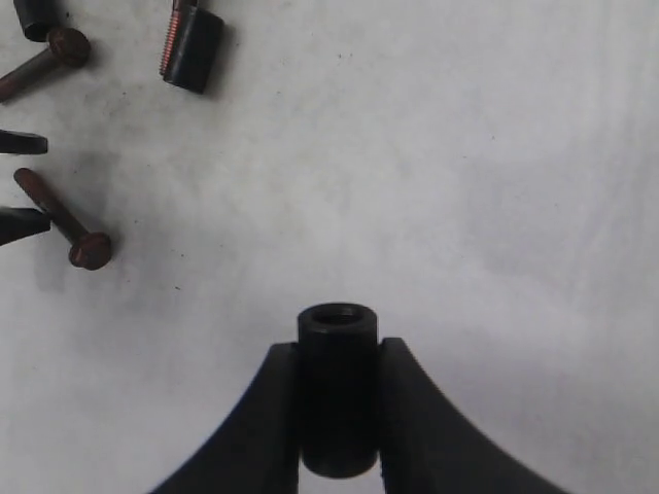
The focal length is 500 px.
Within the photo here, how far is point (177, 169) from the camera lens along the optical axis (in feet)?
0.781

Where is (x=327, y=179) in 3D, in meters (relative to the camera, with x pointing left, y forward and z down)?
(0.003, 0.211, -0.019)

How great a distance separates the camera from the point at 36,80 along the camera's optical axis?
26.1cm

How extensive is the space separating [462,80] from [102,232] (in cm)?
18.7

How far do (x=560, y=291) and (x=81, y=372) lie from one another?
0.771 feet

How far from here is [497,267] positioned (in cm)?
18.9

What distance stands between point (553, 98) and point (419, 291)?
86mm

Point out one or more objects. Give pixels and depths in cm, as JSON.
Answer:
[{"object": "black sleeve", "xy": [336, 412], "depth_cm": 10.3}]

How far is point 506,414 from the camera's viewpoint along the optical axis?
7.51 inches

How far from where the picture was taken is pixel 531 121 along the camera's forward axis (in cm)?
18.2

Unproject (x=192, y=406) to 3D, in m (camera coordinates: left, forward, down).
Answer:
(0.068, 0.242, 0.086)

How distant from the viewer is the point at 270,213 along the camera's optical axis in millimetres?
222

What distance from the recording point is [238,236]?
229 millimetres

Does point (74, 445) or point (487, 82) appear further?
point (74, 445)

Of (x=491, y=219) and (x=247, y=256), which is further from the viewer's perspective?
(x=247, y=256)

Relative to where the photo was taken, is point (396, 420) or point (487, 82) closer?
point (396, 420)

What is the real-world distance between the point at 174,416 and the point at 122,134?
0.458 feet

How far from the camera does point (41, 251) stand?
0.271m
